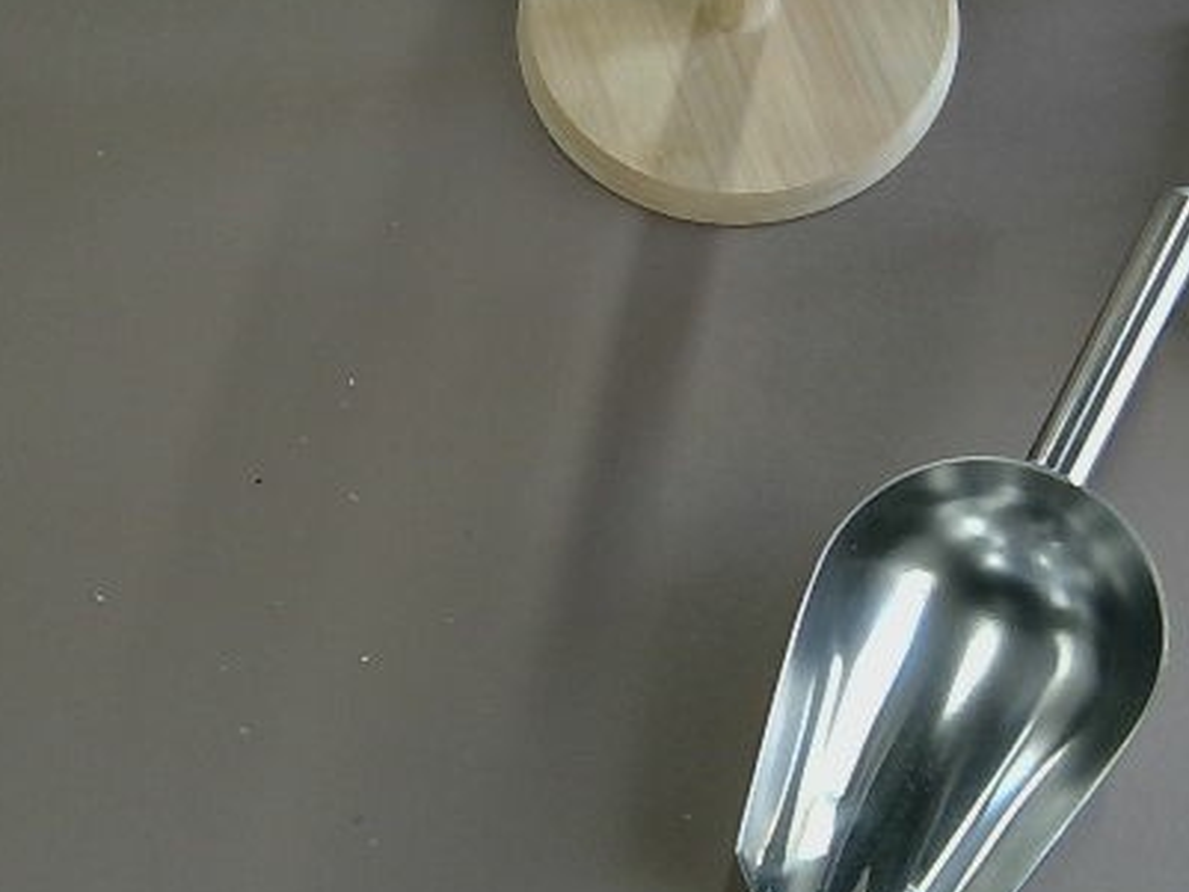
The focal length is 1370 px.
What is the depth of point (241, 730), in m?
0.41
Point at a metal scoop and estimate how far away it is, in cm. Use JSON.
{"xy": [953, 703], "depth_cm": 38.6}
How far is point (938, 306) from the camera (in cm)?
44.7
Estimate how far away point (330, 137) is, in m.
0.47
